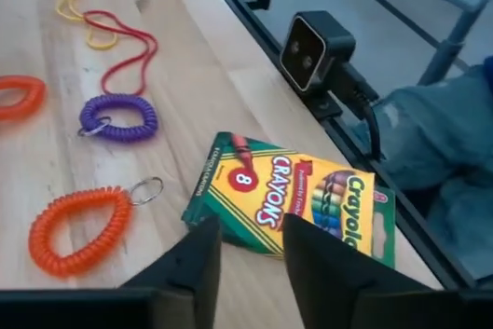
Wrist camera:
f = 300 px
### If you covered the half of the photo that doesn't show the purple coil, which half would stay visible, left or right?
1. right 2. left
2. left

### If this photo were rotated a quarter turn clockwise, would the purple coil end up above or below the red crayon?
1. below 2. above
2. above

